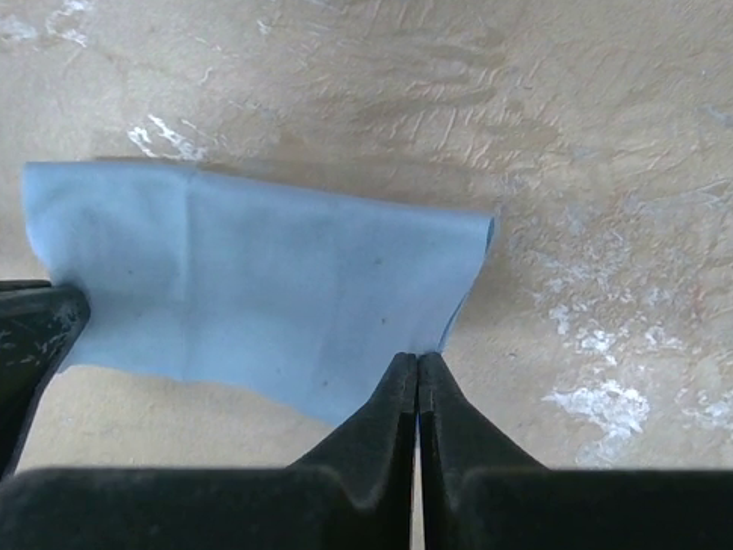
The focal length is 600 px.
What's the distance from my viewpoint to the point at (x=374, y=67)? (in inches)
6.8 in.
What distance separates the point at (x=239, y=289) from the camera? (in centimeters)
17.8 cm.
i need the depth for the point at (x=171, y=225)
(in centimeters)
17.7 cm.
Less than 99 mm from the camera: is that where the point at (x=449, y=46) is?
No.
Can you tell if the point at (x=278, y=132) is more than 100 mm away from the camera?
Yes.
